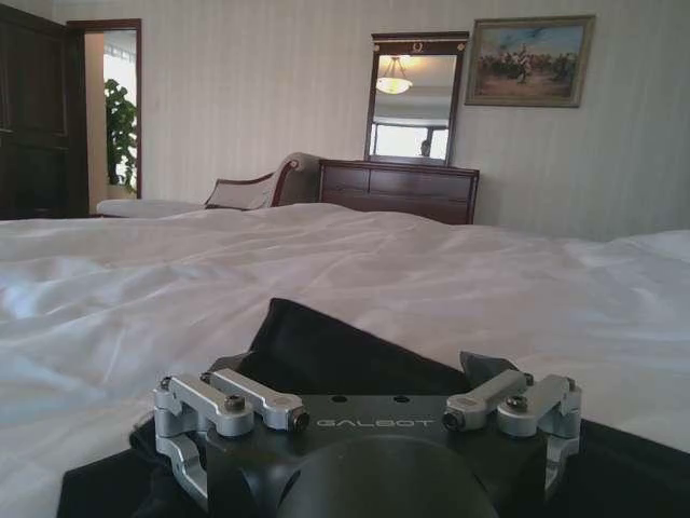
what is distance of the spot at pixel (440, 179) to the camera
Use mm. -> roughly 2924 mm
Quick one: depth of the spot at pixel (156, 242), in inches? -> roughly 24.9 in
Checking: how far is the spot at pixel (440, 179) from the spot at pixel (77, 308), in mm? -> roughly 2808 mm
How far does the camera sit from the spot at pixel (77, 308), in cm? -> roughly 33.6 cm
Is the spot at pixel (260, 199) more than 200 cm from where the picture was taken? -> yes
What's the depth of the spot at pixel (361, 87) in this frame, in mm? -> roughly 3464 mm
